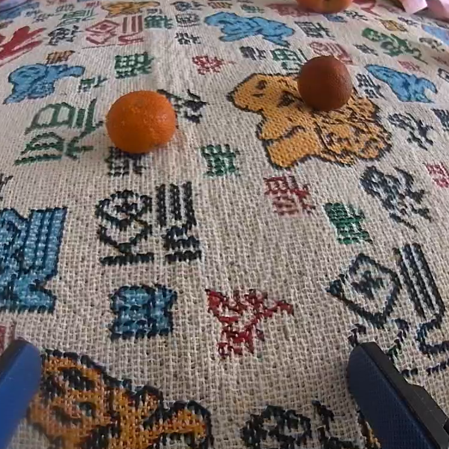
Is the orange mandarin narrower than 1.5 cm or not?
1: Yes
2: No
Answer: 2: No
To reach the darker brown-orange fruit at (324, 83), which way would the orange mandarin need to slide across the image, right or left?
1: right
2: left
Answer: 1: right
